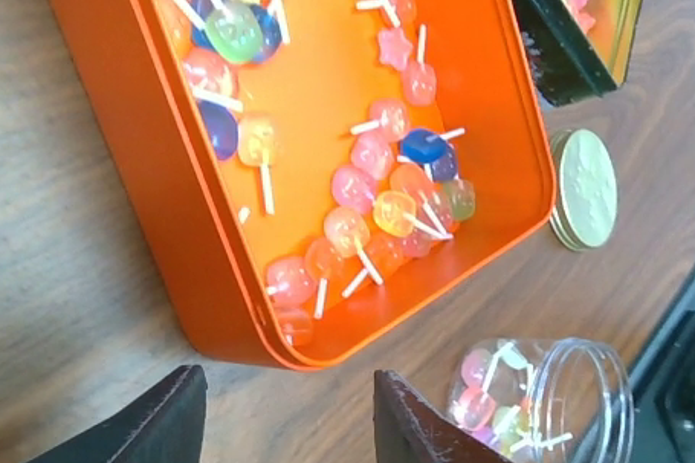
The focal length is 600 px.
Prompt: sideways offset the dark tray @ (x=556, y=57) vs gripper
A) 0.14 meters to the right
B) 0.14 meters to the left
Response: A)

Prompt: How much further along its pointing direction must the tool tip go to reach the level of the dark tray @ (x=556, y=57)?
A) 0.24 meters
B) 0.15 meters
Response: A)

